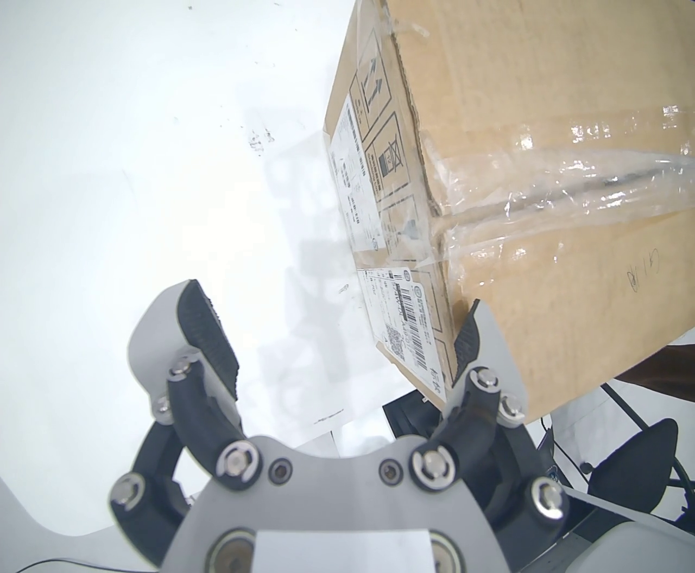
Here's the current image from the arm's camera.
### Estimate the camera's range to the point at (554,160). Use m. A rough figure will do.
About 0.12 m.

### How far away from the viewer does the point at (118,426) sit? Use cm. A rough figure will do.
About 25 cm.

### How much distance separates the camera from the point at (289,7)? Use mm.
About 235 mm.

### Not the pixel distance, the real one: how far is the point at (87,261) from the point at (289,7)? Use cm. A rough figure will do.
About 31 cm.

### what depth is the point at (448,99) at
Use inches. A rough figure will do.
About 4 in.

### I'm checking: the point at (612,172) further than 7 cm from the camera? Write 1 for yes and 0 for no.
1

